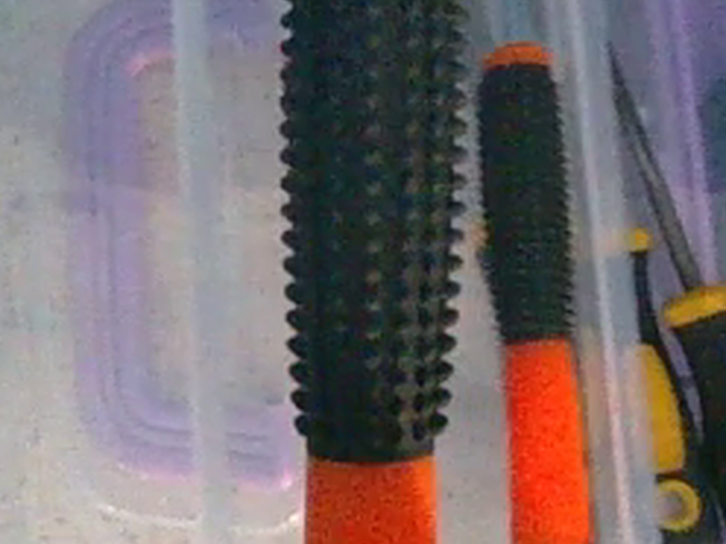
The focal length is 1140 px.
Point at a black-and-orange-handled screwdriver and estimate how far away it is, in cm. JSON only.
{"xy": [519, 109], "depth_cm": 17.2}
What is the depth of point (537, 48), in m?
0.177
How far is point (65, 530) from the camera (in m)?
0.284
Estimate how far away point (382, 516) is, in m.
0.081
